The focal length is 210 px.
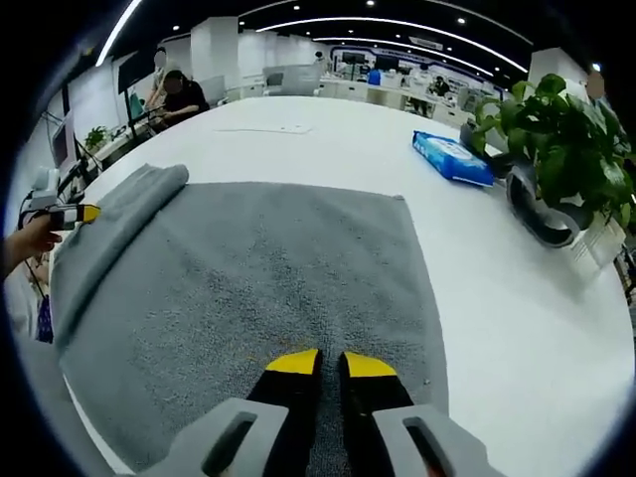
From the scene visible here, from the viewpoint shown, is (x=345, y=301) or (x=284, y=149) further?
(x=284, y=149)

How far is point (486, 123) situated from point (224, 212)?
465mm

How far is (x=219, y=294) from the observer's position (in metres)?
0.133

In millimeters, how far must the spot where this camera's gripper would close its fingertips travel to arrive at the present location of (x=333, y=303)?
26

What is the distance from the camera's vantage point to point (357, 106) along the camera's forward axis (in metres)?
0.658

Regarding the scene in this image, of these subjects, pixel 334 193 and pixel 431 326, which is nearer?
pixel 431 326

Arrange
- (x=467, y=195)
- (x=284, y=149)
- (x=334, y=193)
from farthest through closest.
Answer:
1. (x=284, y=149)
2. (x=467, y=195)
3. (x=334, y=193)

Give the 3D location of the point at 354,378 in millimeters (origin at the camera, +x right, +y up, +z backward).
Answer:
(11, -53, -79)

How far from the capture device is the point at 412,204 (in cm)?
22.8

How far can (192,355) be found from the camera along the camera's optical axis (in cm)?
10.1

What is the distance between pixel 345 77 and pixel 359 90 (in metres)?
3.114

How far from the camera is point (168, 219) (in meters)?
0.188

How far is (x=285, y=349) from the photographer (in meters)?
0.112

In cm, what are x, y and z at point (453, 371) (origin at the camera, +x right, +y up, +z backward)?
(8.6, -7.9, -10.9)

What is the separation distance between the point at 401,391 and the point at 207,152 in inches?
17.70

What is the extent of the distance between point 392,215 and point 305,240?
0.096 meters

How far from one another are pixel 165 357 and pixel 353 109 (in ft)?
2.623

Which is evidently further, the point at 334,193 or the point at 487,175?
the point at 487,175

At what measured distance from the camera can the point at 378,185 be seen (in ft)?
0.817

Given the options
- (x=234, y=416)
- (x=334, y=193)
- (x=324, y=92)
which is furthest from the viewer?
(x=324, y=92)

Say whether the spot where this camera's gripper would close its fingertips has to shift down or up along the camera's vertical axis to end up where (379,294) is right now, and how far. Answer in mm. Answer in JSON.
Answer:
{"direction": "up", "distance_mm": 28}

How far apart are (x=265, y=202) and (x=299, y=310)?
0.131 meters

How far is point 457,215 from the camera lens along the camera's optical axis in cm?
22.4

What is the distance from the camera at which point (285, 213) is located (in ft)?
0.647

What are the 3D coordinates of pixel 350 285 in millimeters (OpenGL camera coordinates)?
(16, -21, -145)

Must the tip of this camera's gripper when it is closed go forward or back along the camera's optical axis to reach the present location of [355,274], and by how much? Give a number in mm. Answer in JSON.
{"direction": "forward", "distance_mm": 24}

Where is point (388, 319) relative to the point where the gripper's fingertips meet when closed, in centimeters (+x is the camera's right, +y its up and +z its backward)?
(2.8, 1.3, -0.3)
